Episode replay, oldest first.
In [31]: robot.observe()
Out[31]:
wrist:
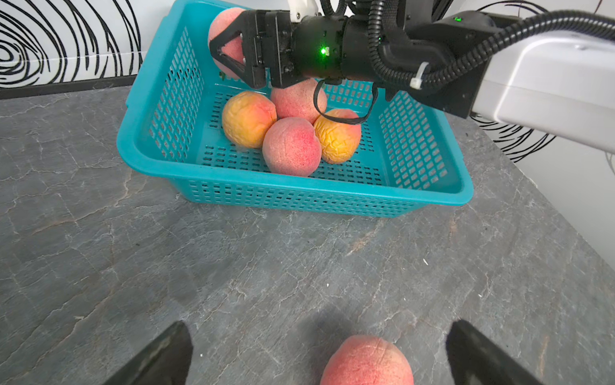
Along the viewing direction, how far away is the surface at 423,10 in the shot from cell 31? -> 216 mm
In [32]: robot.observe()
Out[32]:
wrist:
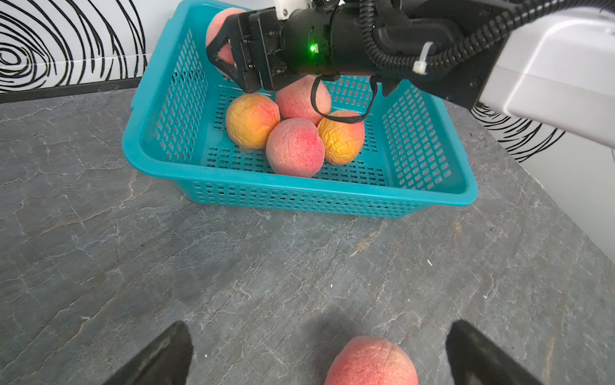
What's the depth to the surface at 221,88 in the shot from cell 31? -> 417 mm
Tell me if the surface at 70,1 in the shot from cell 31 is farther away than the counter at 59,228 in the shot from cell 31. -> yes
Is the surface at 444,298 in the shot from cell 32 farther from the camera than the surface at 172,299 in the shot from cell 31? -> yes
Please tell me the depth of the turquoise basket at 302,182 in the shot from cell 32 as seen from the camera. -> 242 mm
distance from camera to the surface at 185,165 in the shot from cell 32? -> 221 mm
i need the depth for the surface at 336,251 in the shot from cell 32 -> 336 mm
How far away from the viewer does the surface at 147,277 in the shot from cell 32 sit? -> 275 mm
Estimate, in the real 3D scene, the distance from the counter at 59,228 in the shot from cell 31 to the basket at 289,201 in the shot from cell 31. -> 226 mm
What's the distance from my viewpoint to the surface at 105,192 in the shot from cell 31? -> 302 mm
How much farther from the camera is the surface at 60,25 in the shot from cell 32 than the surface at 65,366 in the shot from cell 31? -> 112 mm
